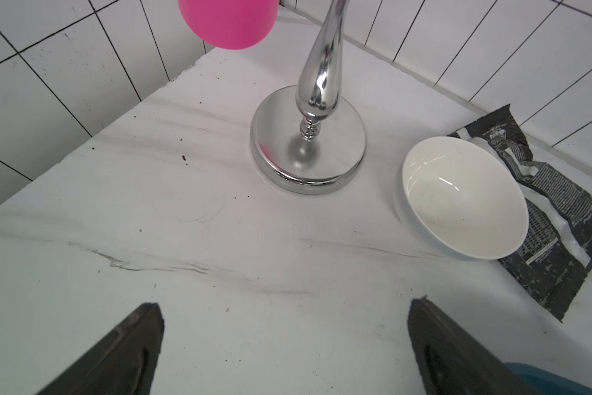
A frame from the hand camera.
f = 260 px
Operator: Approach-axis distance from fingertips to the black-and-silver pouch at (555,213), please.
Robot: About 0.175 meters along the axis.
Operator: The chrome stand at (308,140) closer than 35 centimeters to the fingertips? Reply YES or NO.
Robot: YES
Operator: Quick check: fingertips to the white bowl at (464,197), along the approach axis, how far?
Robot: About 0.178 meters along the axis.
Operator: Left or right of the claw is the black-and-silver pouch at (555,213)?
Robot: Right, no doubt.
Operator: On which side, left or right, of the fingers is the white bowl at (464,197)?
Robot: Pretty sure it's right.
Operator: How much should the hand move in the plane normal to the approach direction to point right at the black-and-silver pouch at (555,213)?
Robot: Shift 0.313 meters to the right and 0.090 meters down.
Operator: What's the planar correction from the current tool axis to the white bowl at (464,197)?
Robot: The in-plane displacement from the gripper axis to the white bowl at (464,197) amounts to 0.205 meters to the right and 0.072 meters down.
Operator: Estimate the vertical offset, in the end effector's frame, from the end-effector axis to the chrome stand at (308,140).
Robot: The up/down move of the end effector in its own frame that lines it up with the chrome stand at (308,140) is 0.029 meters down.
